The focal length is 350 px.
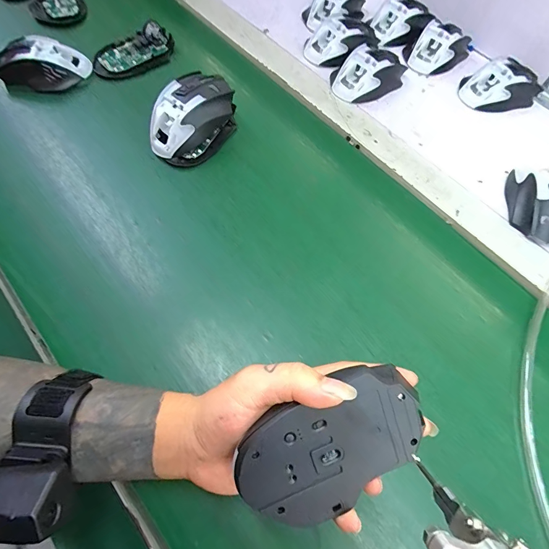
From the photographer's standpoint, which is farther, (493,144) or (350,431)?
(493,144)

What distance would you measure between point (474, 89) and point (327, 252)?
1.118ft

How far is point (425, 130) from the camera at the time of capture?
45.3 cm

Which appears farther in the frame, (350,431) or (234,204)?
(234,204)

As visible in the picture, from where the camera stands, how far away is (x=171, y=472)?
224 mm

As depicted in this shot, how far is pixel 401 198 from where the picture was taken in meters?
0.398

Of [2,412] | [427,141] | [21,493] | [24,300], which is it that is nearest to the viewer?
[21,493]

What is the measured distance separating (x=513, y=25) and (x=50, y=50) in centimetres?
62.0

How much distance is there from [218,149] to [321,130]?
0.134 m

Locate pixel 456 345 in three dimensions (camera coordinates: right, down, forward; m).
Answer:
(0.172, 0.067, 0.326)

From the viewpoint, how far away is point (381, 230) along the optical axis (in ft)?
1.242

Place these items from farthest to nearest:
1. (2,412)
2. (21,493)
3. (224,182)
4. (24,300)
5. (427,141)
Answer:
(427,141) → (224,182) → (24,300) → (2,412) → (21,493)

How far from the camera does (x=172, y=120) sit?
38.7 centimetres

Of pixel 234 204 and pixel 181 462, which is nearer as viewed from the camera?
pixel 181 462

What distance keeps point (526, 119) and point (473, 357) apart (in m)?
0.363

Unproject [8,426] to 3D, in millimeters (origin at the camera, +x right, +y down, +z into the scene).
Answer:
(-166, 95, 215)

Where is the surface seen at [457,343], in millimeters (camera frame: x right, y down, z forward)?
(173, 65, 327)

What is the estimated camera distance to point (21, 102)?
1.470 feet

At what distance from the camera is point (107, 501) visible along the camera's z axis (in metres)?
0.248

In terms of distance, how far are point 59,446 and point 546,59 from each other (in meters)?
0.704

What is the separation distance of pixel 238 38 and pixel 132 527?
599mm

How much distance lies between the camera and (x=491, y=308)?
347 mm

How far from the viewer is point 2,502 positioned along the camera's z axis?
0.583ft
